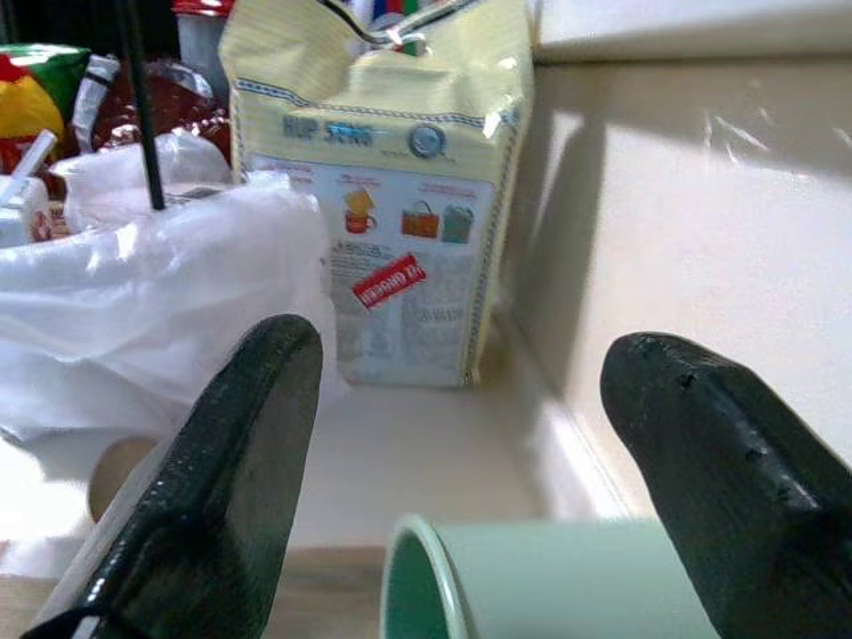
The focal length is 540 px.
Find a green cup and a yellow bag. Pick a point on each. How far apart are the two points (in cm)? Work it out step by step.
Green cup: at (559, 581), depth ≈ 13.3 cm
Yellow bag: at (386, 200), depth ≈ 28.2 cm
Offset in the image plane ≈ 13.7 cm
Depth offset = 28.2 − 13.3 = 14.9 cm
Total distance = √(offset in the image plane² + depth offset²) = √(13.7² + 14.9²) = 20.2 cm
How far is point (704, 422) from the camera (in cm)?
7.2
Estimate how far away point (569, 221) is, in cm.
29.8
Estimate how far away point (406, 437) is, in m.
0.309
